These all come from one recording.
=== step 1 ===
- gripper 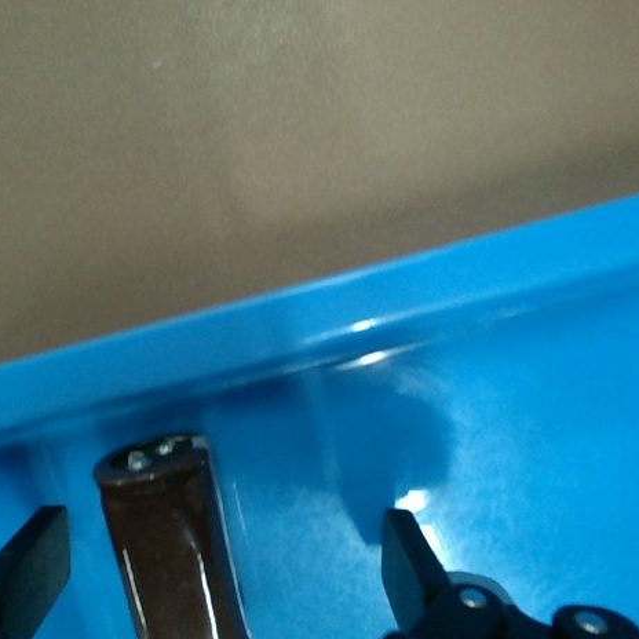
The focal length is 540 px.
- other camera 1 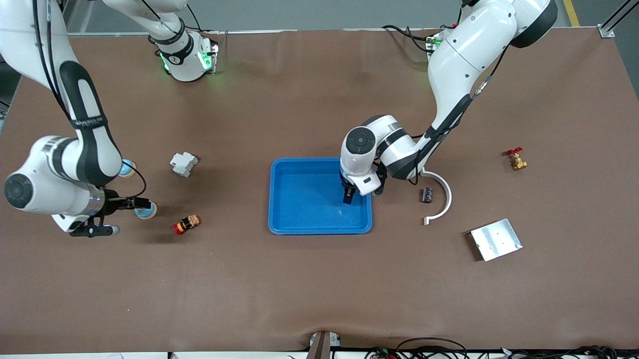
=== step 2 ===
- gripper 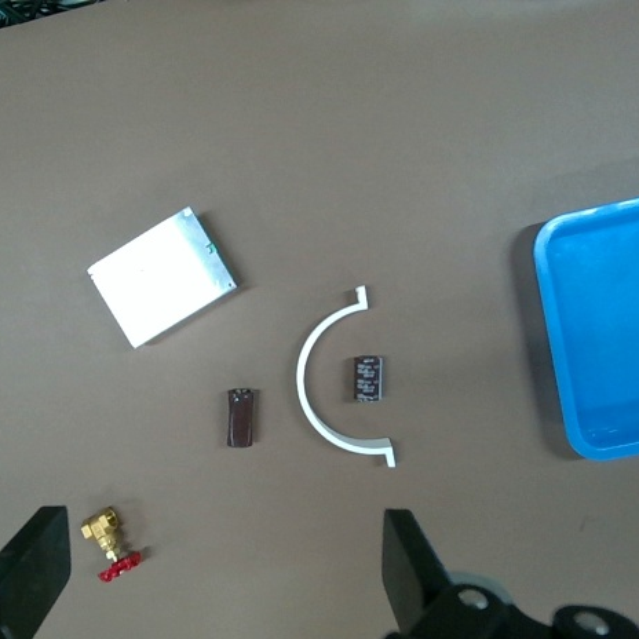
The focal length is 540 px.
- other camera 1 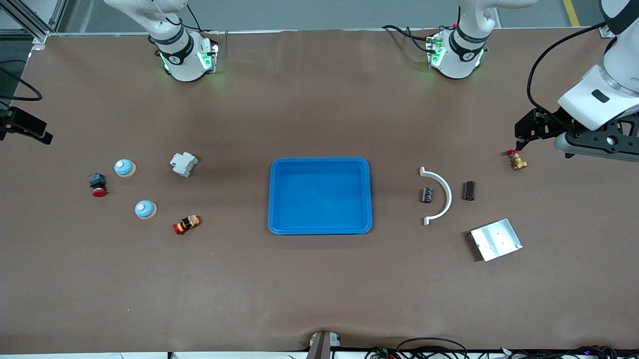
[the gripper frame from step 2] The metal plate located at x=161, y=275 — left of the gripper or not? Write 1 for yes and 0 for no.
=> 1
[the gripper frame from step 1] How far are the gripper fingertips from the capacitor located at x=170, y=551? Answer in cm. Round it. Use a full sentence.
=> From the end effector fingertips to the capacitor located at x=170, y=551 it is 4 centimeters.
